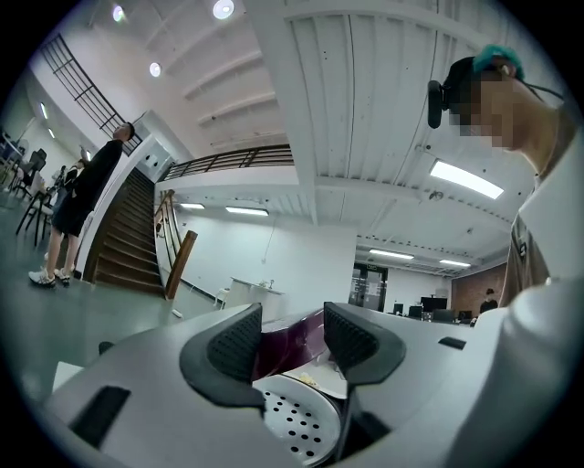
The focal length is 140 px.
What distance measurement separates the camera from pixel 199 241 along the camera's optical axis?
3.751 meters

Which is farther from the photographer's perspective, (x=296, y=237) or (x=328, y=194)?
(x=296, y=237)

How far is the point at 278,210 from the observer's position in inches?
136.16

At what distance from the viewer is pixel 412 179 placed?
152.0cm

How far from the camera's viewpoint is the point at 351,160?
165.1 cm

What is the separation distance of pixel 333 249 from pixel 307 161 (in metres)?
1.921

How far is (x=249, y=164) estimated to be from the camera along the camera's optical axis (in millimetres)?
2859

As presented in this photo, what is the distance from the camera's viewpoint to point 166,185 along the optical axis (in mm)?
3439

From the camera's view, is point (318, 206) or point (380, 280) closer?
point (318, 206)

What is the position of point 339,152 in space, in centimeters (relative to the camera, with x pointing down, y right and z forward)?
(-111.2, 63.7, 159.6)

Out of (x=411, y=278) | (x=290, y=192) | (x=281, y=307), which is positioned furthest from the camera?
(x=411, y=278)

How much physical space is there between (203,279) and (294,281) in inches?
97.53

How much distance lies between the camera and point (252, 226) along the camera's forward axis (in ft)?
11.670

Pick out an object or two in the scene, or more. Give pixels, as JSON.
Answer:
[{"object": "tray", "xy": [293, 422]}, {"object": "lid", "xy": [306, 334]}]

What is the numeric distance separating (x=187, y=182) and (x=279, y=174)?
8.860ft

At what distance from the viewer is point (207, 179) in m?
2.778

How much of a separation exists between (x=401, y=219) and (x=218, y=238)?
178.33 inches

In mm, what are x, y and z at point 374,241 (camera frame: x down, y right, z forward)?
(142, 2303, 3487)
